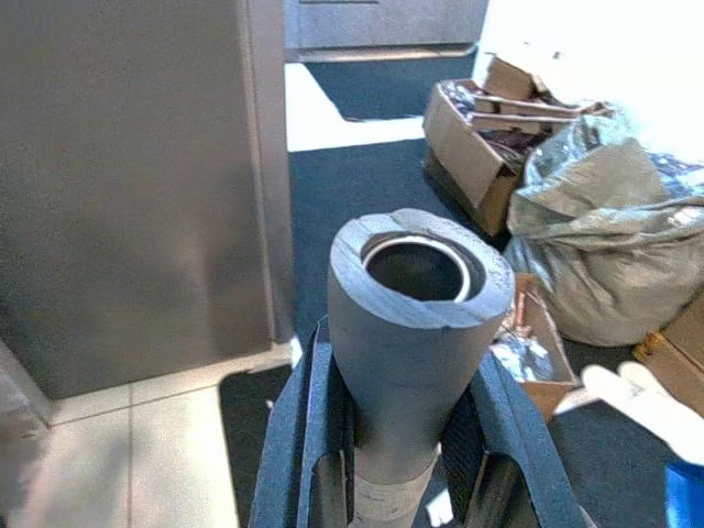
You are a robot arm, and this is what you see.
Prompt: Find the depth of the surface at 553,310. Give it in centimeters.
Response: Depth: 109.8 centimeters.

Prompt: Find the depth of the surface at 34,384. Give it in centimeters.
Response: Depth: 90.1 centimeters.

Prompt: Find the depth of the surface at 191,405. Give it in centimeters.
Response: Depth: 98.3 centimeters.

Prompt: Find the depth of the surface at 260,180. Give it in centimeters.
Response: Depth: 77.8 centimeters.

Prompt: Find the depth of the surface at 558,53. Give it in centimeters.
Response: Depth: 154.7 centimeters.

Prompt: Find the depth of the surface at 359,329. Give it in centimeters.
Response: Depth: 6.7 centimeters.

